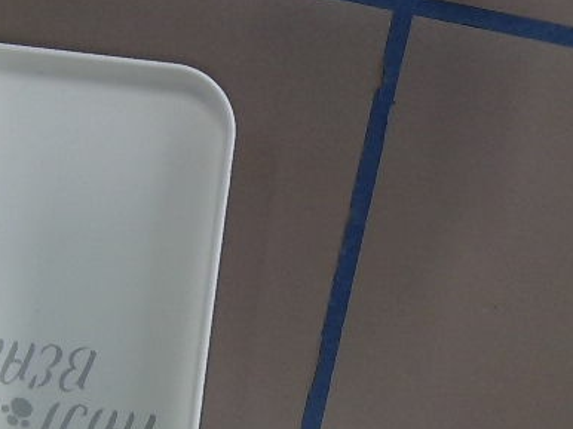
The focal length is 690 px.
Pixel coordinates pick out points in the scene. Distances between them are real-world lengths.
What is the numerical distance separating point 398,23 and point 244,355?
18.9 centimetres

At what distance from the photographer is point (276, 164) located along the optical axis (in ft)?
1.171

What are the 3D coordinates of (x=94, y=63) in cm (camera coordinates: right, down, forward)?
(-9.9, -7.8, 35.3)

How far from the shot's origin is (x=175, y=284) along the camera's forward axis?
352 mm

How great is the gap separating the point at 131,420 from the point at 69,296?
0.073m

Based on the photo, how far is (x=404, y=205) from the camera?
35.9 cm

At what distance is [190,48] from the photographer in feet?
1.174

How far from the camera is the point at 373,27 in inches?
14.23

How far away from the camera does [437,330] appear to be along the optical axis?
357 mm

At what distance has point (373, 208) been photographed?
1.174ft

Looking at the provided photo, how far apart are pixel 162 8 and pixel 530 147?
7.97 inches

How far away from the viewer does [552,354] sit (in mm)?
359

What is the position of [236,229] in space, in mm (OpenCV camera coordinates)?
(-26, 8, 355)

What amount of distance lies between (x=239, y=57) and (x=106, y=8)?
0.242 ft

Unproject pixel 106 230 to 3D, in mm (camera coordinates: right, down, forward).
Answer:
(-94, 8, 352)

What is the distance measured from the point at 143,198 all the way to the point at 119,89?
0.057 m

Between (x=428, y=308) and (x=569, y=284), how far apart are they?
0.240ft

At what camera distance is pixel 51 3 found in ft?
1.170
